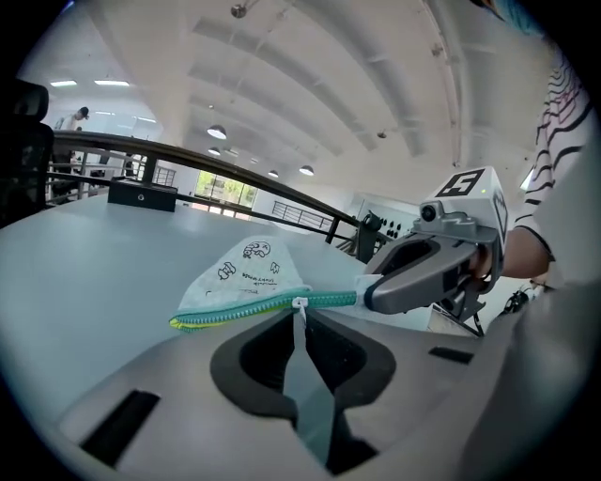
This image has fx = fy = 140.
How far apart are the spot at (x=213, y=224) and the spot at (x=360, y=145) in real space, point to point? approximately 17.6 feet
Is the spot at (x=272, y=114) in excess of 9 feet from the lens? yes
Now find how far the spot at (x=191, y=258) is from the spot at (x=257, y=201). approximately 22.2 feet
Would you say the spot at (x=360, y=145) or the spot at (x=303, y=241) is farther from the camera? the spot at (x=360, y=145)
How much more remote from the camera is the spot at (x=230, y=126) than the spot at (x=191, y=258)? approximately 12.7 feet
Less than 3 feet from the camera: is that where the spot at (x=213, y=224) is? yes
What is the distance between the camera and the spot at (x=257, y=201)? approximately 21.2 feet
